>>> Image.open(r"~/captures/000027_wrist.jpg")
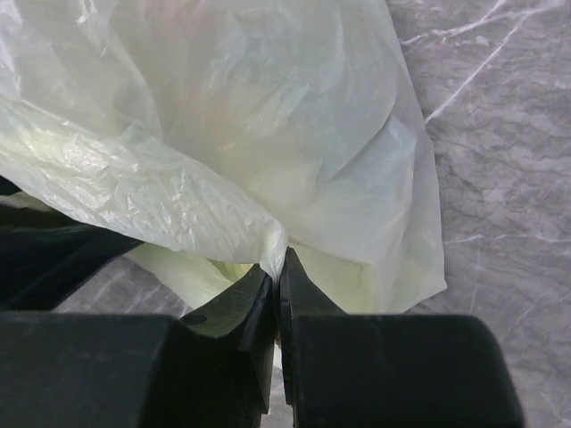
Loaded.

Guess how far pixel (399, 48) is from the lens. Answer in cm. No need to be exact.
~24 cm
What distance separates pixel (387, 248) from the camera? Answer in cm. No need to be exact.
~23 cm
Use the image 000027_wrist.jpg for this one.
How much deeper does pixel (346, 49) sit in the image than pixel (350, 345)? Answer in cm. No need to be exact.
~21 cm
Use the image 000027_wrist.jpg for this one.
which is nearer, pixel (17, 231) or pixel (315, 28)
Pixel (17, 231)
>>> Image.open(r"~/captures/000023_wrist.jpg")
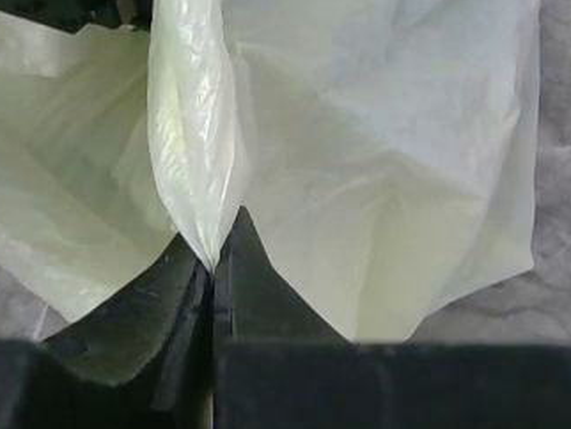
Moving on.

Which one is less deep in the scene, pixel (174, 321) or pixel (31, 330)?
Pixel (174, 321)
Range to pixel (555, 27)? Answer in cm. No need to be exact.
~25 cm
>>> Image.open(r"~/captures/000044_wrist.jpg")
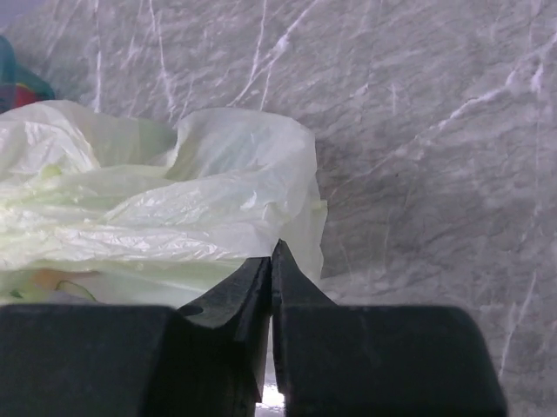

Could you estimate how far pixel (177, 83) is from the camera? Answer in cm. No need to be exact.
~38 cm
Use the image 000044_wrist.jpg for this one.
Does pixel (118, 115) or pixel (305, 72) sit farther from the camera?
Pixel (118, 115)
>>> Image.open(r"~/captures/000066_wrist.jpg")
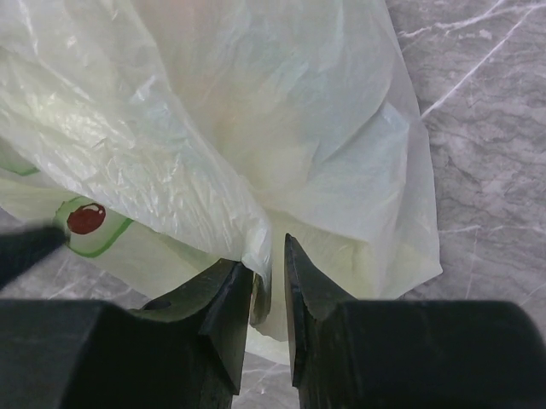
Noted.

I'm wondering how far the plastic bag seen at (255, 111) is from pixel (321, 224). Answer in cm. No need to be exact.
~9 cm
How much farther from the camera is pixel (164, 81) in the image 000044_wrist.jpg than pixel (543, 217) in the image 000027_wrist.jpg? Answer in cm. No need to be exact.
16 cm
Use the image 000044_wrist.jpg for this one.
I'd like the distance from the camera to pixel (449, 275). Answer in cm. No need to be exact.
~23 cm
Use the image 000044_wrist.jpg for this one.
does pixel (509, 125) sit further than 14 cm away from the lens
Yes
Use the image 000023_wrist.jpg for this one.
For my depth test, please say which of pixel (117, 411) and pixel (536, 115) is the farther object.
Pixel (536, 115)
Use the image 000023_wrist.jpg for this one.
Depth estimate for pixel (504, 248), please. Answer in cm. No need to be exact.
~25 cm
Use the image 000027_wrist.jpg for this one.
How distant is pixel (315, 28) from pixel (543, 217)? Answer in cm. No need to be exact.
~20 cm
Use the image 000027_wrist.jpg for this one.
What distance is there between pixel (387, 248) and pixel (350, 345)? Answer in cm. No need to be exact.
~21 cm
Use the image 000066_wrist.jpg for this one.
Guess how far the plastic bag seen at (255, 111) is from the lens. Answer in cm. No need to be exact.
~24 cm
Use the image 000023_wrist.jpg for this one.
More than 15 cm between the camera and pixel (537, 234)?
Yes
